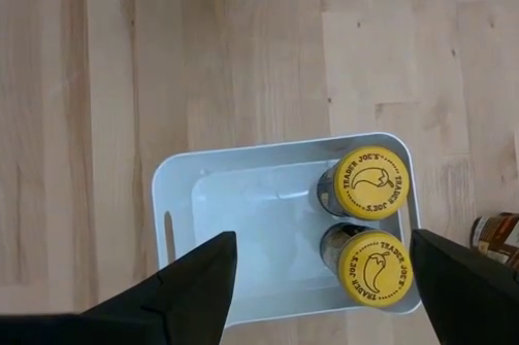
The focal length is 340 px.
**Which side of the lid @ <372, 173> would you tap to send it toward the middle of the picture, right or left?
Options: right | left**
right

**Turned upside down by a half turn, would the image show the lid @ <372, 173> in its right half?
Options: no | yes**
no

